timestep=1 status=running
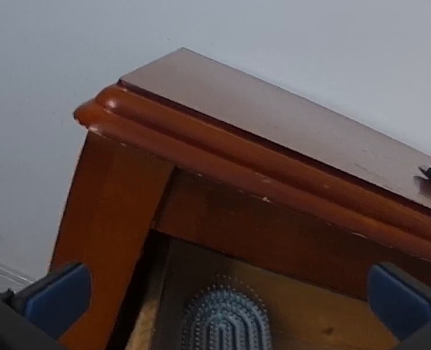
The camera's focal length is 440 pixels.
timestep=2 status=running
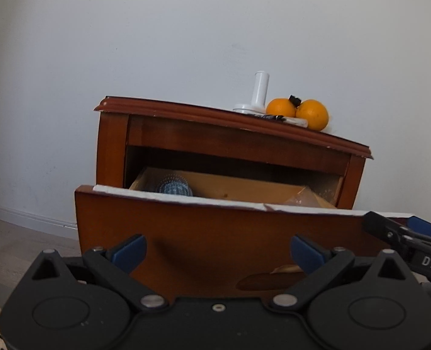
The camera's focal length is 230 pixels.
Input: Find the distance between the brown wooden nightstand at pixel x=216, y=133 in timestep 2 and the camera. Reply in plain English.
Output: Seen from the camera, the brown wooden nightstand at pixel x=216, y=133 in timestep 2 lies at a depth of 324 mm.
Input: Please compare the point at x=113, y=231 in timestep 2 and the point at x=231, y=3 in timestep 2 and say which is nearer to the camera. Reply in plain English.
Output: Of the two, the point at x=113, y=231 in timestep 2 and the point at x=231, y=3 in timestep 2, the one nearest the camera is the point at x=113, y=231 in timestep 2.
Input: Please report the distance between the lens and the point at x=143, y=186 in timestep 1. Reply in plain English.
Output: The point at x=143, y=186 in timestep 1 appears at a camera distance of 211 mm.
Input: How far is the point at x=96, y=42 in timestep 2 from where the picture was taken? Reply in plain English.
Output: From the lens, the point at x=96, y=42 in timestep 2 is about 579 mm away.
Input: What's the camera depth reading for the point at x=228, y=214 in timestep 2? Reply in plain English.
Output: The z-distance from the camera to the point at x=228, y=214 in timestep 2 is 153 mm.
